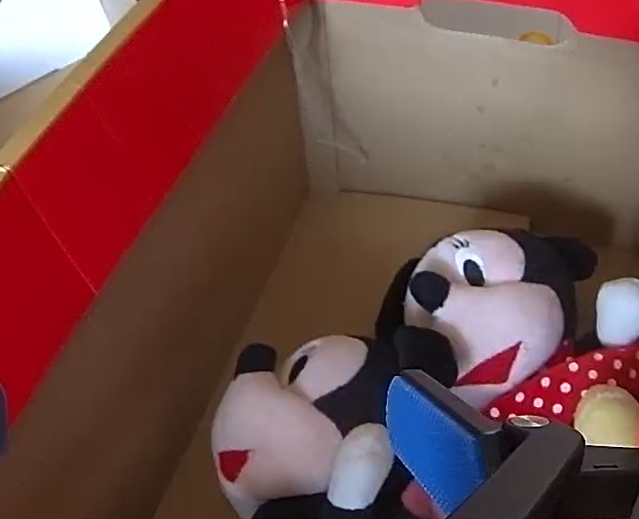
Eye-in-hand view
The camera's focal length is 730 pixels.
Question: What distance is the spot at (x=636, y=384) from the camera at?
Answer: It's 33.4 cm away.

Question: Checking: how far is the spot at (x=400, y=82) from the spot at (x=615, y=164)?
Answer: It comes to 14.7 cm.

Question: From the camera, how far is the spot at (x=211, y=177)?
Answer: 35.9 cm from the camera.

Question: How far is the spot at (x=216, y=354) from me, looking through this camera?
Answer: Approximately 42.8 cm.

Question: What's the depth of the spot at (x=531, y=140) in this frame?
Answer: Estimated at 44.6 cm.

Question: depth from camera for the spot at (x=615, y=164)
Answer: The spot at (x=615, y=164) sits about 43.5 cm away.

